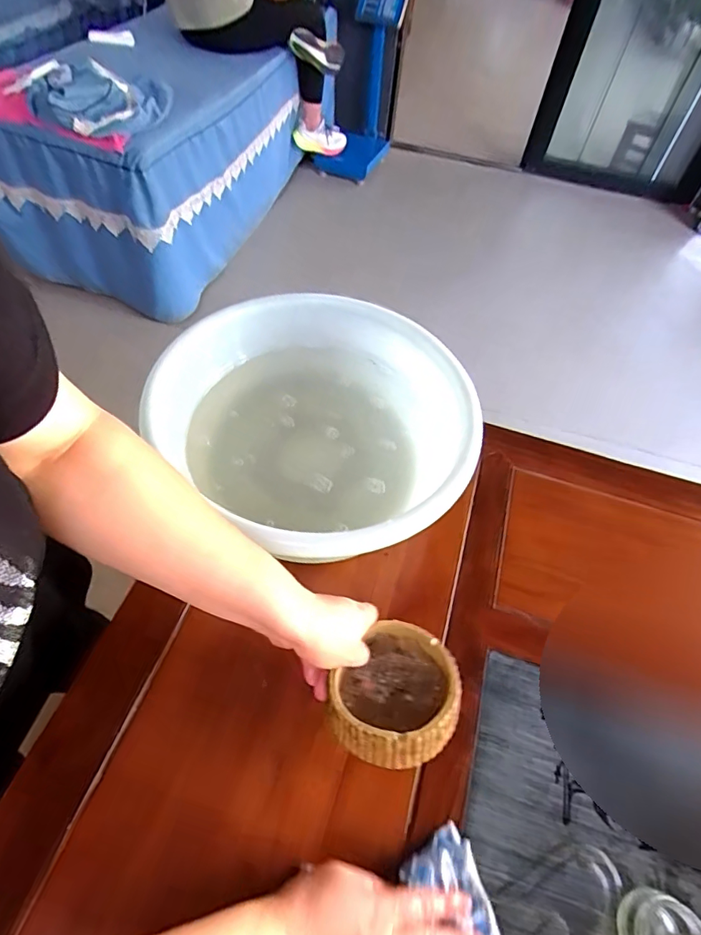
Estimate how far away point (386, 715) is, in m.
0.443
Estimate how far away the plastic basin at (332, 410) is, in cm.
59.8
